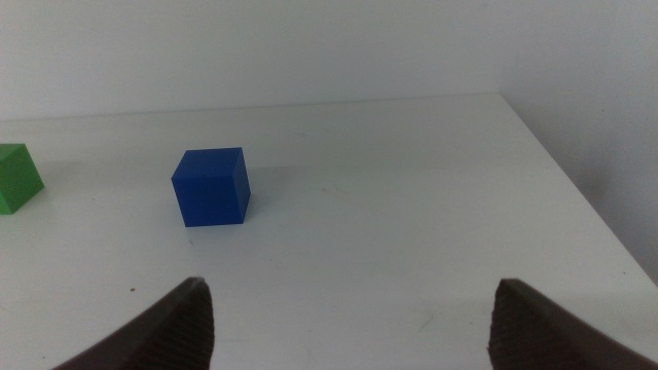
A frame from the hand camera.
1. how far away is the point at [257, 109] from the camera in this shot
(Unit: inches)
It's 24.9 in away.
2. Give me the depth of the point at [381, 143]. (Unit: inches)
20.8 in from the camera.
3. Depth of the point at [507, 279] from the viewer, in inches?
Somewhere near 13.3 in.
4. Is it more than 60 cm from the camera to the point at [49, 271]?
no
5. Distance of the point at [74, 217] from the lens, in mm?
The camera is 430 mm from the point at [74, 217].
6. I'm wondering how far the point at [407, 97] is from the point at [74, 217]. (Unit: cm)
The distance is about 43.3 cm.
